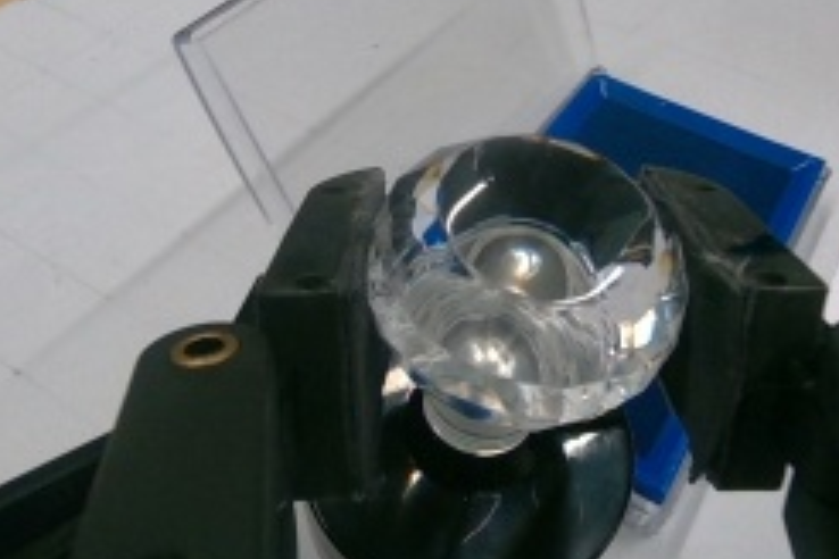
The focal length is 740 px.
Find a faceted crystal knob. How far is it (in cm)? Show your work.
Position in the image: (526, 270)
Opposite edges: (382, 335), (659, 228)
Span in the image = √((659 - 382)² + (335 - 228)²) = 297 px
Actual span ≈ 3.9 cm
Depth = focal length × actual span / span in the image = 740 × 3.9 / 297 = 9.7 cm
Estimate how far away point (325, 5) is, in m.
0.17
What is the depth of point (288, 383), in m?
0.08
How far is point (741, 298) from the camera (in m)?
0.08
